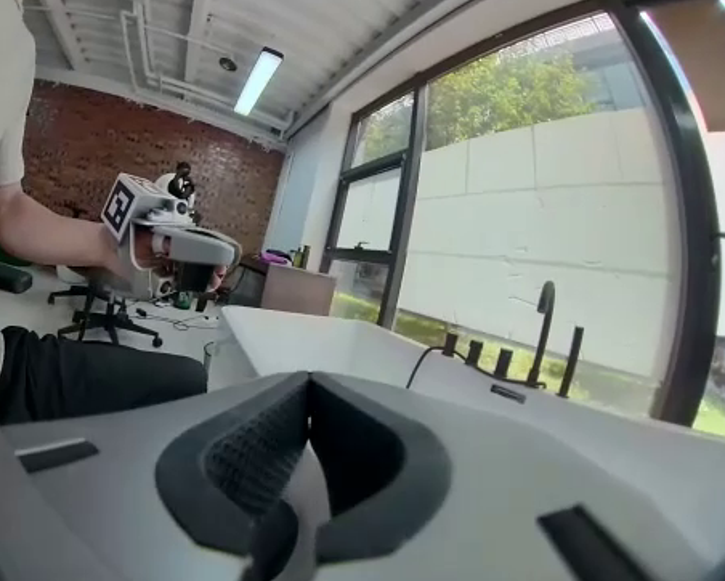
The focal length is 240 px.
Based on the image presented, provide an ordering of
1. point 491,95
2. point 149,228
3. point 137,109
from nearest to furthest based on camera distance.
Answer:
point 149,228, point 491,95, point 137,109

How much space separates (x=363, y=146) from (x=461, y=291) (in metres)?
1.768

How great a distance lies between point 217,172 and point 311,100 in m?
1.603

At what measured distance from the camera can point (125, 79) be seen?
1.319 metres

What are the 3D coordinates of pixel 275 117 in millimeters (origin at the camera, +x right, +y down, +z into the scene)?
(-1128, -2395, 2648)

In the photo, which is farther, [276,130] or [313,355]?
[276,130]

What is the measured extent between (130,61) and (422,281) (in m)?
3.589

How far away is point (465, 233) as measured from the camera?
141.6 centimetres

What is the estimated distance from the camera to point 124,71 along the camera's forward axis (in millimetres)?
1205

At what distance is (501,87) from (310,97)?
2240mm

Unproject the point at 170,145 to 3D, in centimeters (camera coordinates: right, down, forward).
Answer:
(-239.6, -182.8, 207.4)

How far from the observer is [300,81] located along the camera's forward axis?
205.5 centimetres

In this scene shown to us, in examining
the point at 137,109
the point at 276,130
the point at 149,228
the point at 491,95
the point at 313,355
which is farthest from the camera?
the point at 276,130

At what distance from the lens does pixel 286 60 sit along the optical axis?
171.5cm

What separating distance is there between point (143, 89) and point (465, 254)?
4.001 metres

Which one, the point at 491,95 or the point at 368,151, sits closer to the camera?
the point at 491,95

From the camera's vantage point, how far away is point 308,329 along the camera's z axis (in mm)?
983

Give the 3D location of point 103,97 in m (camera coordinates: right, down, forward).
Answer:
(-3.121, -2.347, 1.257)

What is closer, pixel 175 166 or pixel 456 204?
pixel 456 204

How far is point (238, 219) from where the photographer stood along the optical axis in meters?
2.919

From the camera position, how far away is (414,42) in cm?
129.6

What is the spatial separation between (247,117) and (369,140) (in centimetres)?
192.3

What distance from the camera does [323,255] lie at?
2.440 metres
